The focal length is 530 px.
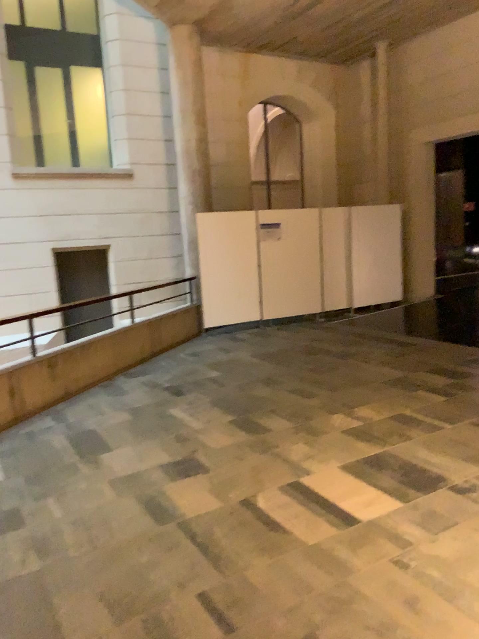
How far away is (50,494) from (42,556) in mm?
699

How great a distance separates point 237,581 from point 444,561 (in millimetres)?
970

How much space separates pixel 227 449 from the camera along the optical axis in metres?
3.89

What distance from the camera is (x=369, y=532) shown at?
274cm

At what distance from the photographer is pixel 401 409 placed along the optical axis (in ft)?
14.6

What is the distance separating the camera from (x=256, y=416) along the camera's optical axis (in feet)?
14.9

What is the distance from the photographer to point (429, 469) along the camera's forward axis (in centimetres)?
338

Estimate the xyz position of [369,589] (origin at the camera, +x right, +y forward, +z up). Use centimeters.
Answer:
(56, 231, -118)

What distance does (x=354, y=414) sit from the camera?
174 inches

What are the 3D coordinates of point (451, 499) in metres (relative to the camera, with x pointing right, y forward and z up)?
(1.21, 3.02, -1.04)

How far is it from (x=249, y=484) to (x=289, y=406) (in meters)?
1.46

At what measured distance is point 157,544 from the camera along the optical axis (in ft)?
8.97

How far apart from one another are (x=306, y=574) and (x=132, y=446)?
1970 millimetres

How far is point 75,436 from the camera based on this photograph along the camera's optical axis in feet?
14.1

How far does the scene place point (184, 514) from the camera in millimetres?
3012

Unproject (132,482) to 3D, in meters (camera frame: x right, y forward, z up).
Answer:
(-0.71, 3.45, -1.07)
